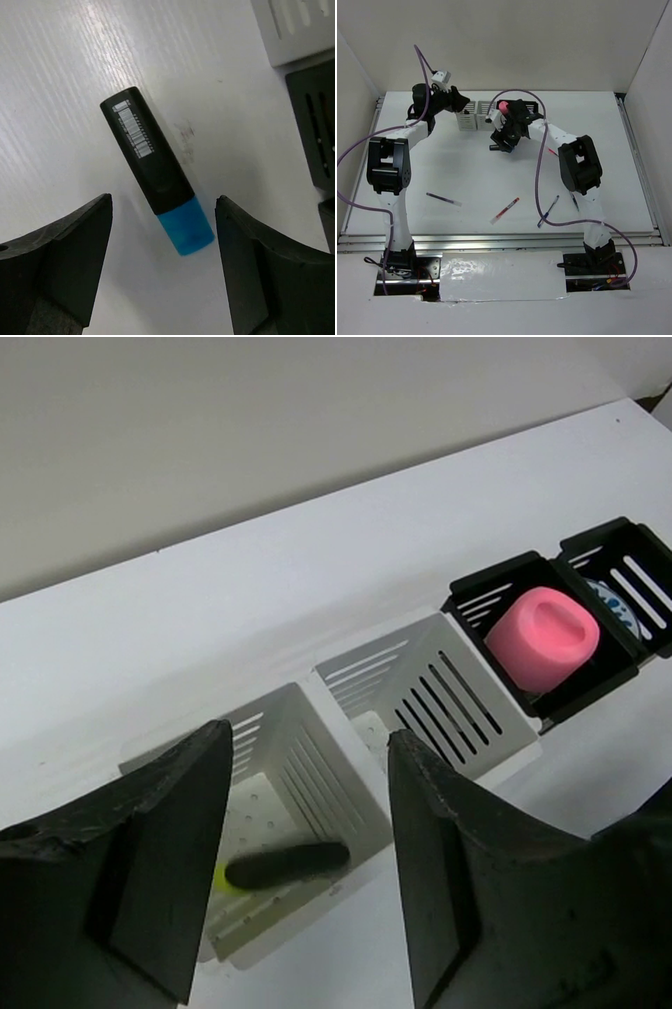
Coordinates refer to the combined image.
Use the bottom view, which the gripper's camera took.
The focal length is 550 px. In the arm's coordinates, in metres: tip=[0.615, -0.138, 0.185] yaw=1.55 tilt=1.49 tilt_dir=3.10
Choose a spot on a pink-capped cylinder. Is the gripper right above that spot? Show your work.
Pink-capped cylinder: pixel (544, 638)
Spot straight below the gripper: (258, 856)
Error right in the image ≈ 0.112 m
Error up in the image ≈ 0.083 m
Image right, in the arm's axes = (cos(yaw), sin(yaw)) = (cos(1.55), sin(1.55)) = (0.021, 1.000)
Image up, in the arm's axes = (-sin(yaw), cos(yaw)) = (-1.000, 0.021)
Move = error right × image right + error up × image up = 0.112 × (0.021, 1.000) + 0.083 × (-1.000, 0.021) = (-0.081, 0.114) m
Target = tip + move = (0.615, -0.138) + (-0.081, 0.114) = (0.534, -0.024) m
Distance to move = √((-0.081)² + 0.114²) = 0.140 m
Lined up (within 0.02 m)? 0.140 ≥ 0.02, so no
